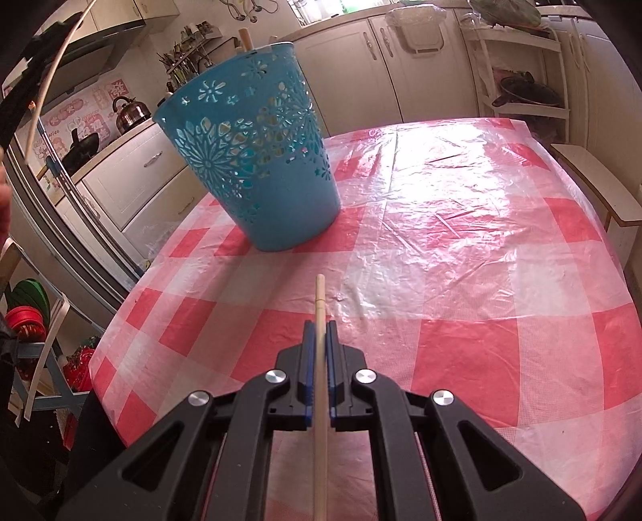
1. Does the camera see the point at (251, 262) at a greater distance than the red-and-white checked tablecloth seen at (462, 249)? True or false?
True
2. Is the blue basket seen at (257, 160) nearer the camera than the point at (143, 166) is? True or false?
True
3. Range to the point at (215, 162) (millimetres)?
148 millimetres.
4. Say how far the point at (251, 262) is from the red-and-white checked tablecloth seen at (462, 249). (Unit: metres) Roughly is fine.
The distance is about 0.17 metres.
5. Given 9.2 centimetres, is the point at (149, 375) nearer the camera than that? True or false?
False
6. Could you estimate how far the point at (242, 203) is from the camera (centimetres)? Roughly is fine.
It's 18 centimetres away.
